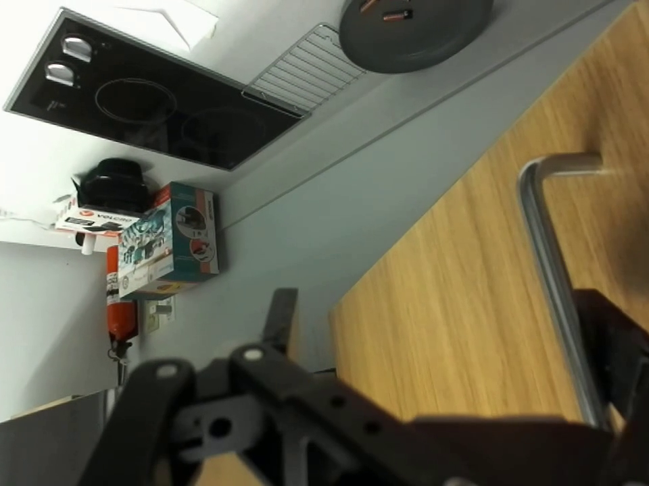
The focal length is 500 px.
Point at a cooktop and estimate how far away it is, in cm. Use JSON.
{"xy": [105, 86], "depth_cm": 89.0}
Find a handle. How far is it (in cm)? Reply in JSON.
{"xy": [560, 302], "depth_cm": 14.5}
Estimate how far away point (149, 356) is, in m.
1.524
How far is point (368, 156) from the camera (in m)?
1.027
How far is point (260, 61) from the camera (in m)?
0.896
